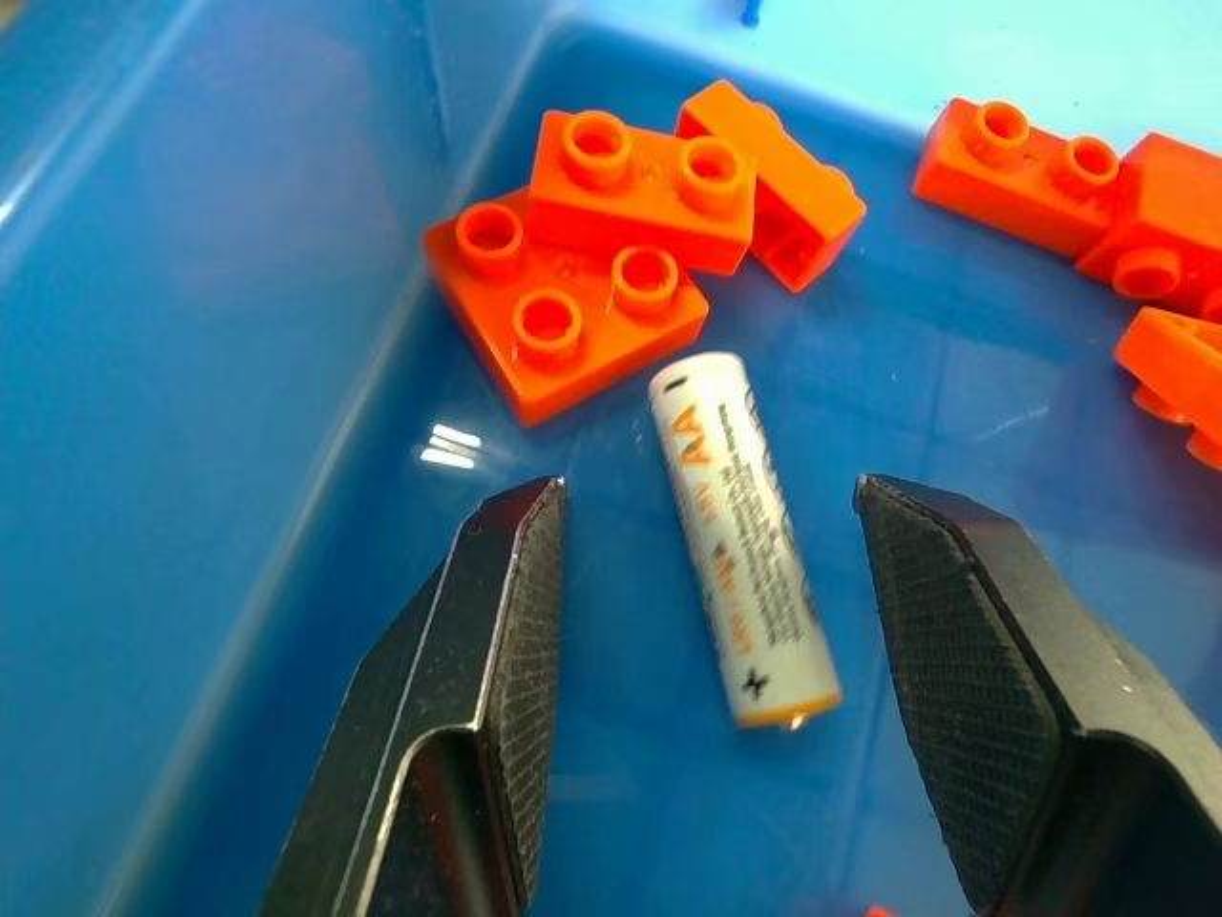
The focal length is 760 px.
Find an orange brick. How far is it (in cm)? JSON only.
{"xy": [558, 319], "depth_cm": 10.5}
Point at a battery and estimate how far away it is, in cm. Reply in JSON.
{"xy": [778, 673], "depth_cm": 9.4}
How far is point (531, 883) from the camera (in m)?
0.072
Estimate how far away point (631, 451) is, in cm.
11.3
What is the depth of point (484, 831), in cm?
6.3
